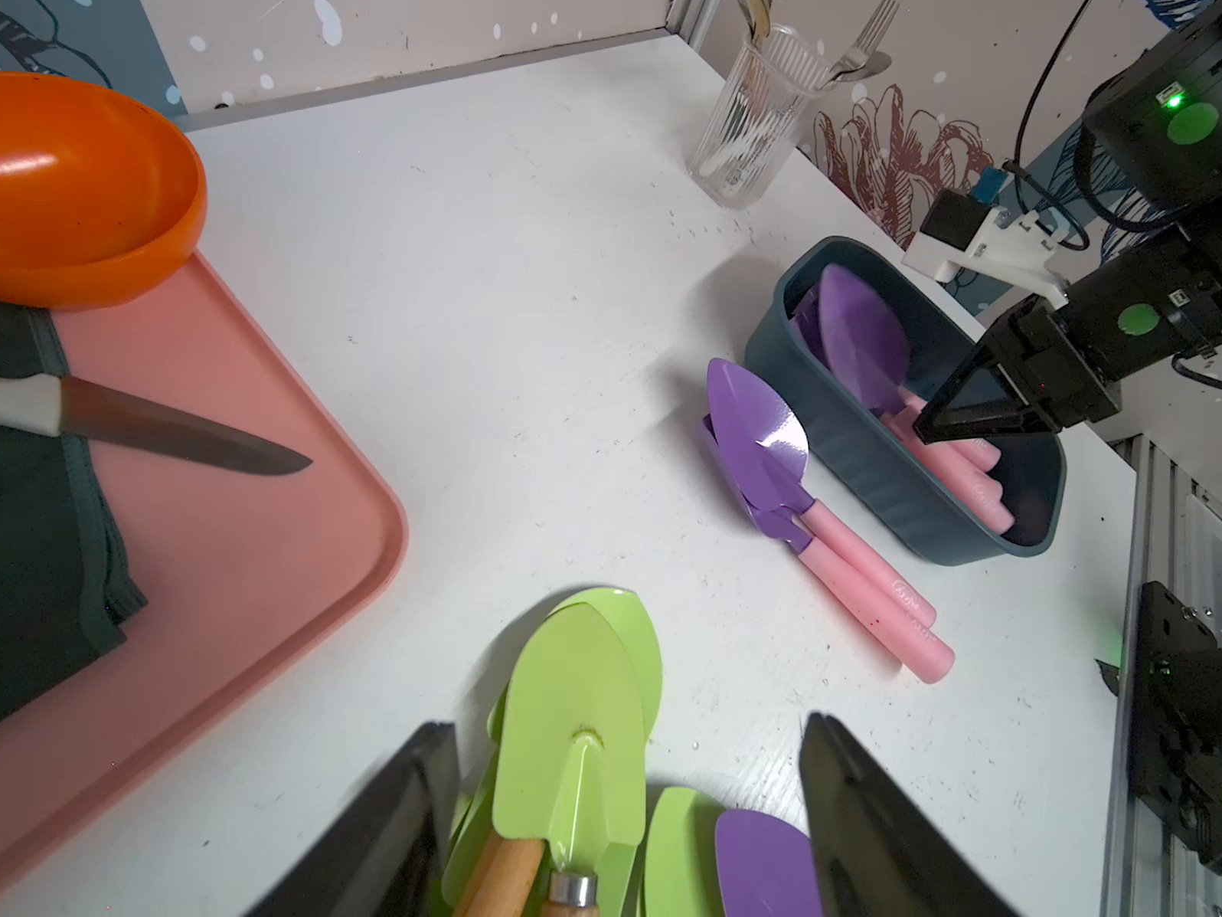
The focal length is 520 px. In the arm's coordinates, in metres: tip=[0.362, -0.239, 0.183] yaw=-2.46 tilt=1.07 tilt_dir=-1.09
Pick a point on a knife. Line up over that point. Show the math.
Knife: at (167, 432)
Where the gripper would land: (510, 769)
Error right in the image ≈ -0.169 m
Error up in the image ≈ 0.123 m
Image right, in the arm's axes = (cos(yaw), sin(yaw)) = (cos(-2.46), sin(-2.46)) = (-0.777, -0.630)
Image up, in the arm's axes = (-sin(yaw), cos(yaw)) = (0.630, -0.777)
Move = error right × image right + error up × image up = -0.169 × (-0.777, -0.630) + 0.123 × (0.630, -0.777) = (0.209, 0.011) m
Goal = tip + move = (0.362, -0.239) + (0.209, 0.011) = (0.571, -0.228) m
Length of the move = √(0.209² + 0.011²) = 0.209 m
Lined up to begin with (within 0.02 m)? 0.209 ≥ 0.02, so no
